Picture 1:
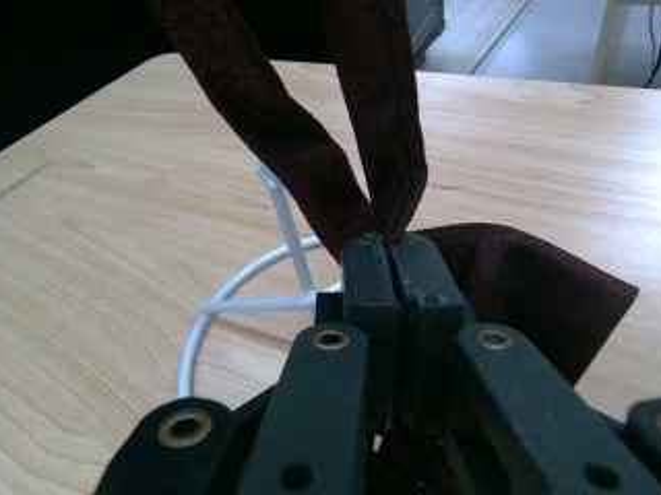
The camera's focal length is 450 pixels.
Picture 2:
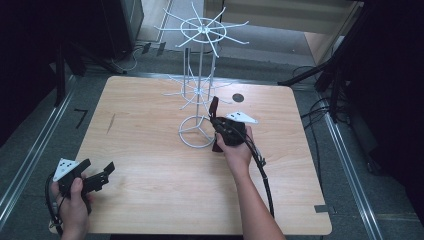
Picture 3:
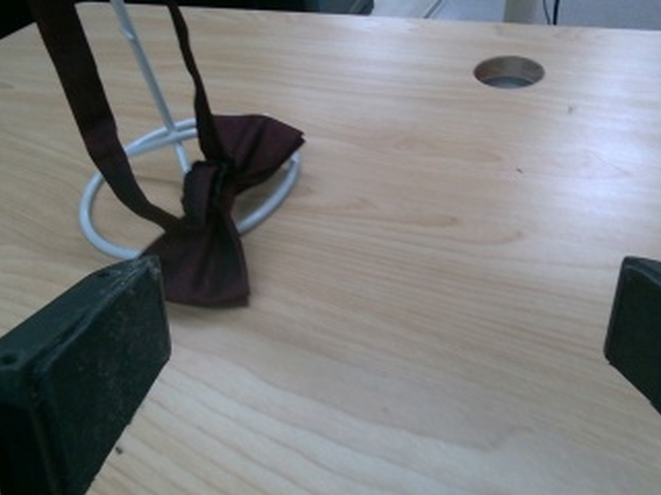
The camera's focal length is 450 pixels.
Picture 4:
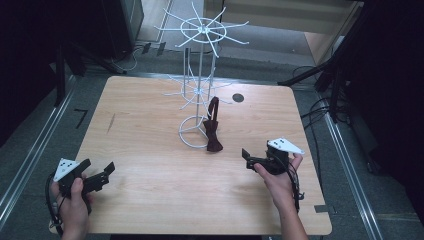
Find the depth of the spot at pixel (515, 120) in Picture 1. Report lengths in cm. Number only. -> 29.2
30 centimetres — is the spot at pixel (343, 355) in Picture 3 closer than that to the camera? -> yep
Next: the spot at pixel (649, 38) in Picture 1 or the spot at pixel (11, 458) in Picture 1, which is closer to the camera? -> spot at pixel (11, 458) in Picture 1
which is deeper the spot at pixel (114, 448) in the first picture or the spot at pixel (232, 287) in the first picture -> spot at pixel (232, 287) in the first picture
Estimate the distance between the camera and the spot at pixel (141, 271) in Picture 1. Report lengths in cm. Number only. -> 26.4
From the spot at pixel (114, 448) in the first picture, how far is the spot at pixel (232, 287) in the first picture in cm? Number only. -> 8.7
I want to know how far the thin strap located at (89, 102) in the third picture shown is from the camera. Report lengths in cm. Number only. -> 17.9
